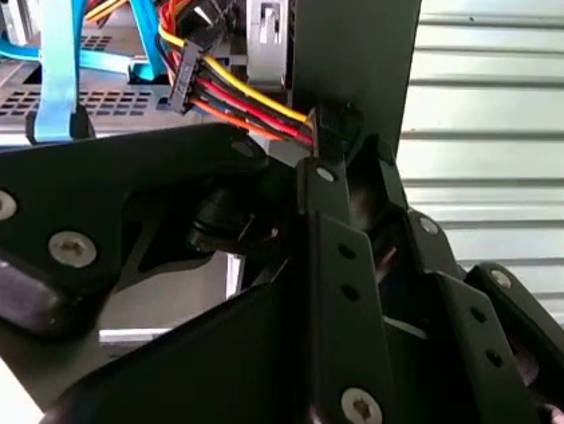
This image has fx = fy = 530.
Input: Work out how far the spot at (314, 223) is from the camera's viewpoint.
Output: 3.8 in
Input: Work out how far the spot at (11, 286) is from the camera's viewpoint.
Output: 2.7 in
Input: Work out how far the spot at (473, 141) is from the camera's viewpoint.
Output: 14.8 in
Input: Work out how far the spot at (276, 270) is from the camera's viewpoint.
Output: 4.0 in
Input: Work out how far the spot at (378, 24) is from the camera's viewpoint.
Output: 5.8 in
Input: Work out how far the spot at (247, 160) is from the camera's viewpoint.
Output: 4.5 in
